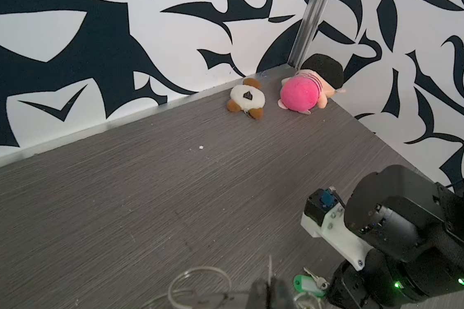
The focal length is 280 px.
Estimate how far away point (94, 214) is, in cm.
36.9
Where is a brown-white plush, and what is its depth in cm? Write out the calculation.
Pixel: (247, 99)
Opposite edges: (231, 92), (264, 101)
Size in pixels = √((264 − 231)² + (101 − 92)²) = 34 px
Actual size ≈ 7.5 cm
Distance = focal length × actual size ÷ size in pixels = 280 × 7.5 ÷ 34 = 61.8 cm
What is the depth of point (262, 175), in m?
0.500
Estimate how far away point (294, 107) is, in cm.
64.1
